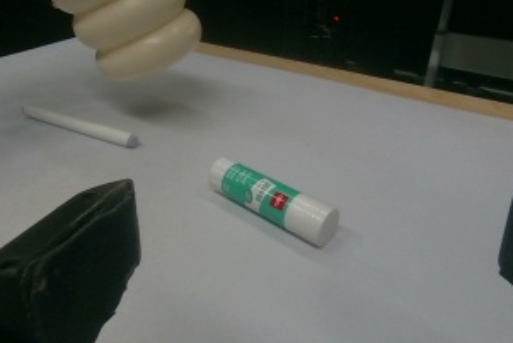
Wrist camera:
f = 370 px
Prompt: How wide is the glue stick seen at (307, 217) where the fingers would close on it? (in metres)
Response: roughly 0.024 m

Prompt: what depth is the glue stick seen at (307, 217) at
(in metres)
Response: roughly 0.224 m

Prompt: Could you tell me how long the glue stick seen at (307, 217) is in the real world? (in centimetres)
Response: roughly 9.8 cm

